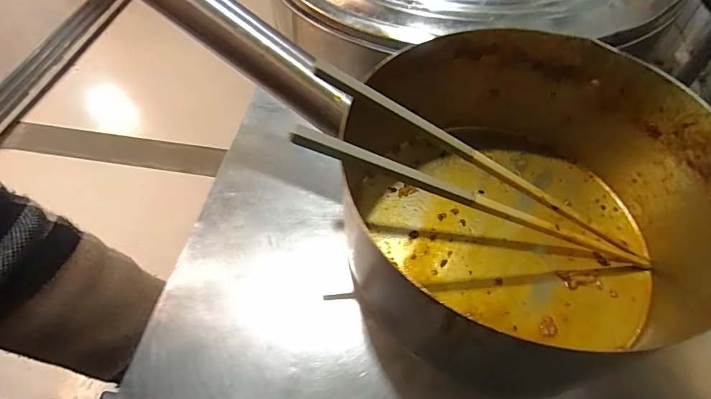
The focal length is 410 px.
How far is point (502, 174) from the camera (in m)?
0.23
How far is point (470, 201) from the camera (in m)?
0.22
